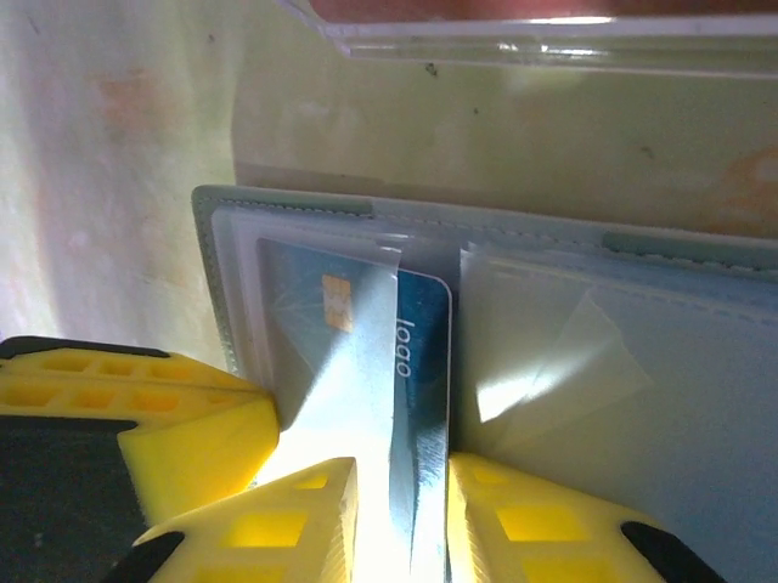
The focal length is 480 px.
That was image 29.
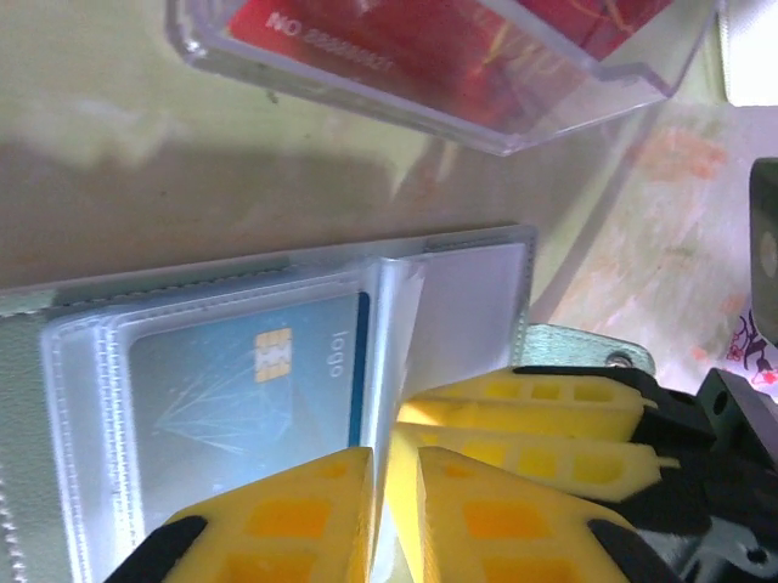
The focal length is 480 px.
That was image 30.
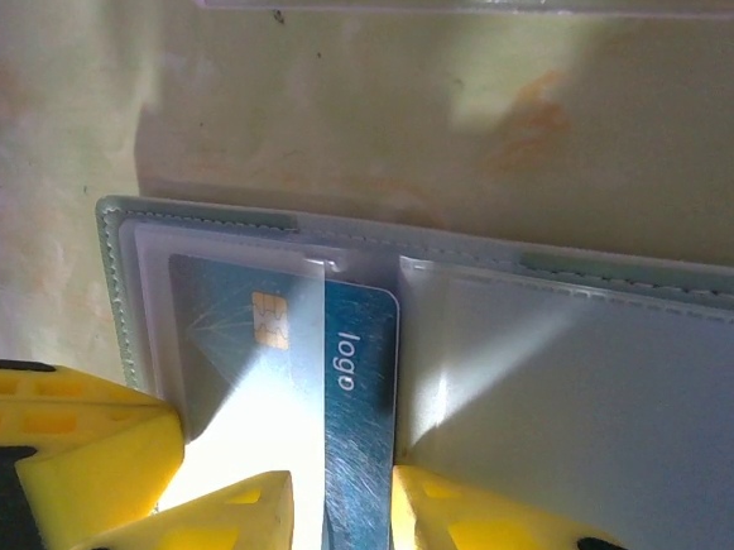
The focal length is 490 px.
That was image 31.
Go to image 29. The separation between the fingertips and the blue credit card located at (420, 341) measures 3 cm.
